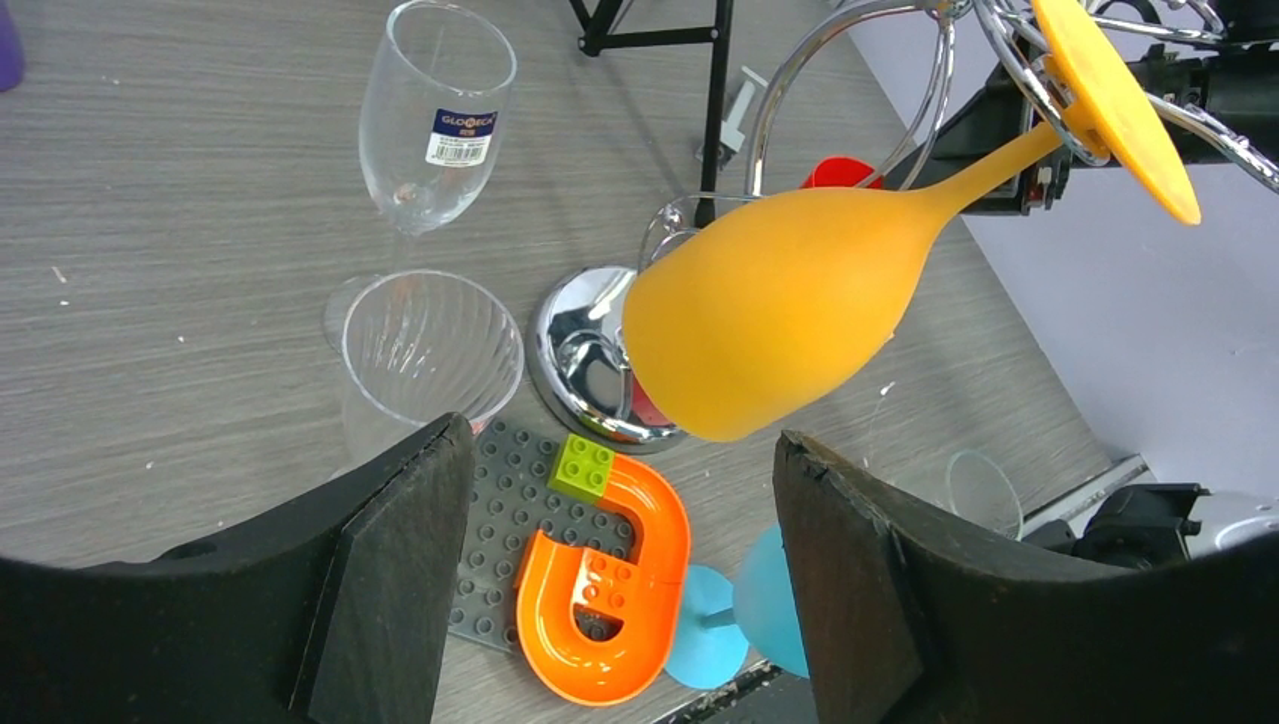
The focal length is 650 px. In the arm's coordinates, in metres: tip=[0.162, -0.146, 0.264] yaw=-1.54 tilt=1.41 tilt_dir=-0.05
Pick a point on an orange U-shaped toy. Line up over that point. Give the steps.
Orange U-shaped toy: pixel (598, 671)
Spot straight below the gripper: (427, 614)
Gap right in the picture: about 0.089 m
Gap up in the picture: about -0.028 m
Picture right, in the arm's axes = (cos(yaw), sin(yaw)) = (cos(-1.54), sin(-1.54)) = (0.031, -1.000)
Picture up, in the arm's axes = (-sin(yaw), cos(yaw)) = (1.000, 0.031)
Move = gap right * picture right + gap up * picture up = 0.089 * (0.031, -1.000) + (-0.028) * (1.000, 0.031) = (-0.025, -0.090) m
Target = tip + move = (0.162, -0.146) + (-0.025, -0.090) = (0.137, -0.236) m
Distance to move = sqrt((-0.025)^2 + (-0.090)^2) = 0.093 m
Lined up to begin with (within 0.02 m)? 0.093 >= 0.02, so no
